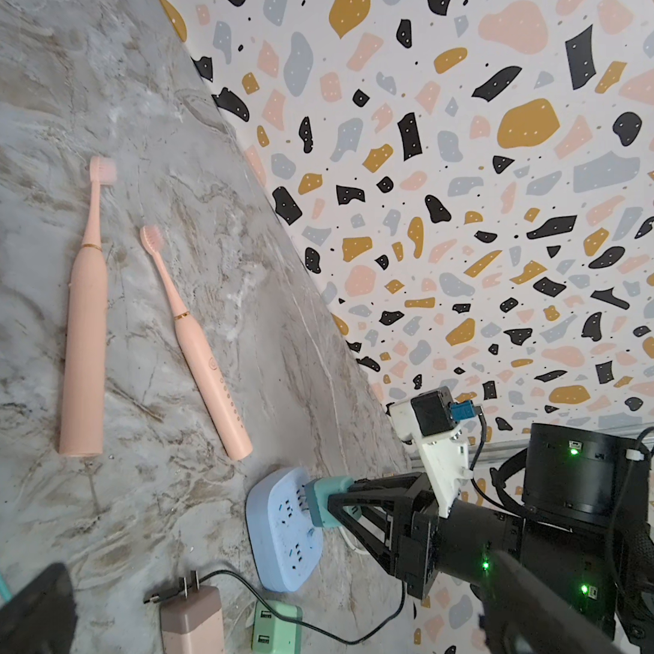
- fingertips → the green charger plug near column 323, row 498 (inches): 12.5
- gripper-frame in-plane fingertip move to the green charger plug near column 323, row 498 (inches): 2.0 to the right / 8.3 down
